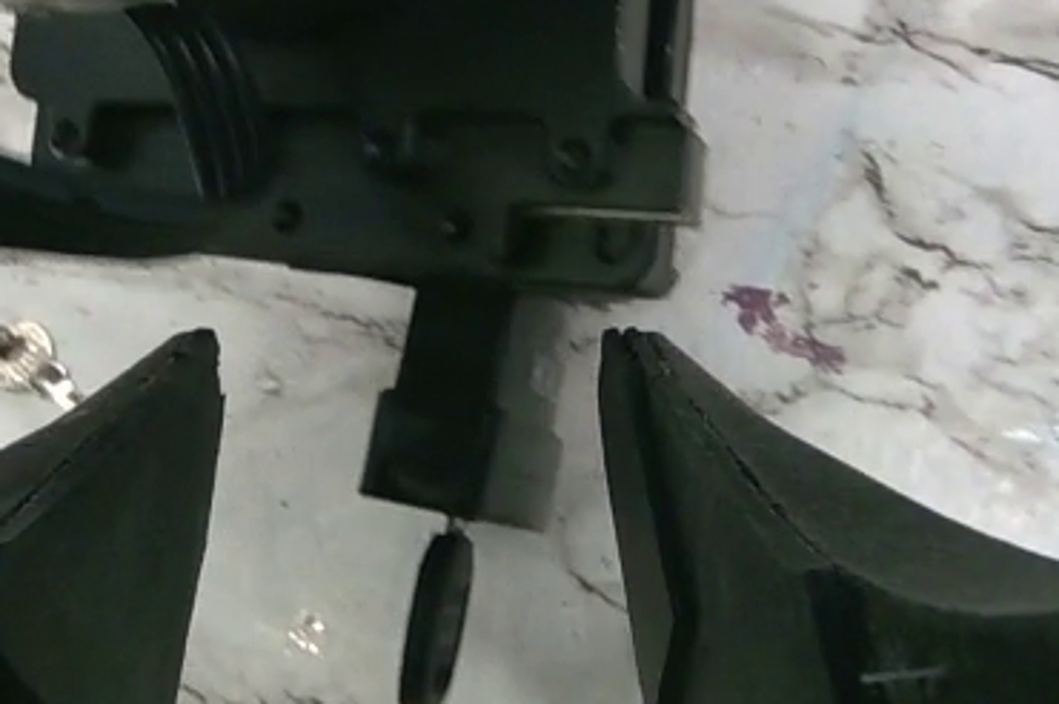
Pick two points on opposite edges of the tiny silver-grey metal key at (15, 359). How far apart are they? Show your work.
Real size ≈ 1.6 cm
Endpoints: (2, 388), (34, 321)
Size in pixels = sqrt((34 - 2)^2 + (388 - 321)^2) = 74 px
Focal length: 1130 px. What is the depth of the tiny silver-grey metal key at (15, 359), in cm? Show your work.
Distance from the camera = focal length * real size / size in pixels = 1130 * 1.6 / 74 = 24.4 cm
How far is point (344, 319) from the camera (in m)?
0.23
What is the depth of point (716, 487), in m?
0.09
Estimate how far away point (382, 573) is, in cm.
21.9
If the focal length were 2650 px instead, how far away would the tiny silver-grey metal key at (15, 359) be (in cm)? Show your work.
Distance from the camera = focal length * real size / size in pixels = 2650 * 1.6 / 74 = 57.3 cm
